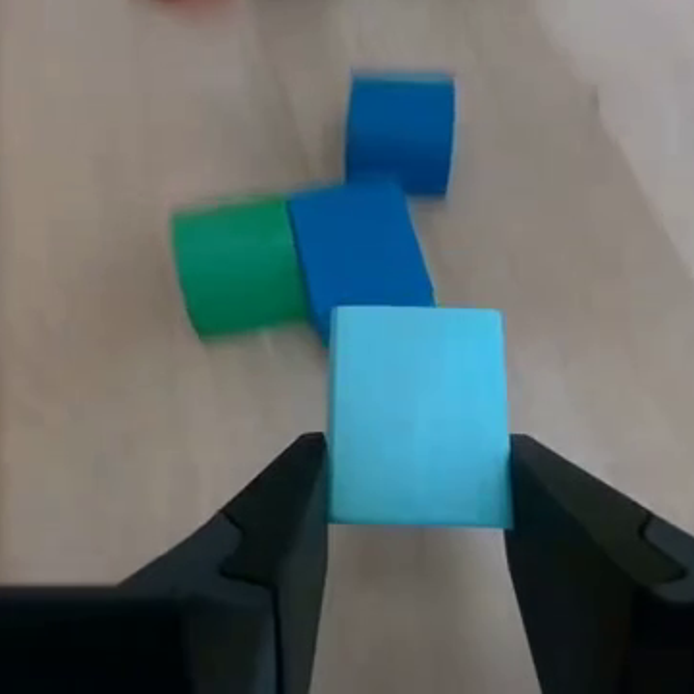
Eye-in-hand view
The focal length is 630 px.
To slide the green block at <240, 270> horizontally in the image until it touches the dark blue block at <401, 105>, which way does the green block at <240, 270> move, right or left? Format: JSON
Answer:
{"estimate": "right"}
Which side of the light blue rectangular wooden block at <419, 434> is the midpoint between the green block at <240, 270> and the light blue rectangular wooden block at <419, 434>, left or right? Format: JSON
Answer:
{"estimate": "left"}
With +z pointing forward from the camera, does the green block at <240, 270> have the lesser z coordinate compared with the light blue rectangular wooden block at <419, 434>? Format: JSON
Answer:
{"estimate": "no"}
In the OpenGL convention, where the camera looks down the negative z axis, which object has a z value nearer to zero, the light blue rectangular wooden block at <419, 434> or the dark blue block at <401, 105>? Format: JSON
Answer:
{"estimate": "the light blue rectangular wooden block"}
